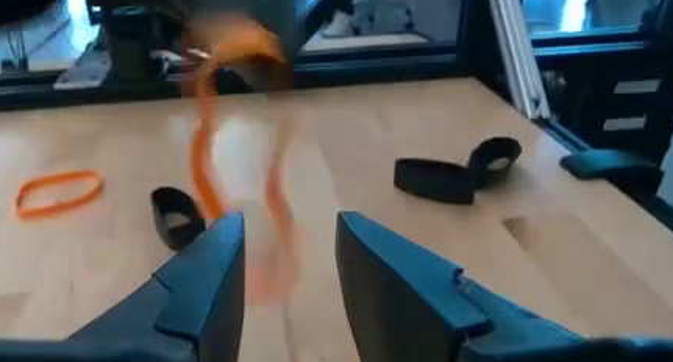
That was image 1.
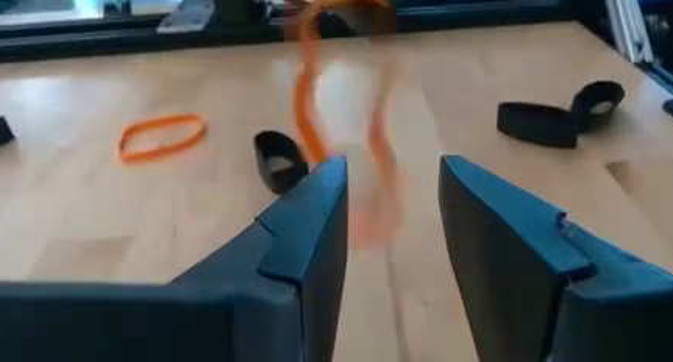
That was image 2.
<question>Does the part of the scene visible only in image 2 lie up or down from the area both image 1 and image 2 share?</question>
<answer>down</answer>
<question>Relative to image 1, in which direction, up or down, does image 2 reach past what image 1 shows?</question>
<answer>down</answer>
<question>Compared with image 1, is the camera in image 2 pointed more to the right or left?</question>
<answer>left</answer>
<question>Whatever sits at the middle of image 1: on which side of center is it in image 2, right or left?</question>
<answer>right</answer>
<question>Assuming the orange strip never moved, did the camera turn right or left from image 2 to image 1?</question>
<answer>right</answer>
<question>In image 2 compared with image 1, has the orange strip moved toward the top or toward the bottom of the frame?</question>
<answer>toward the top</answer>
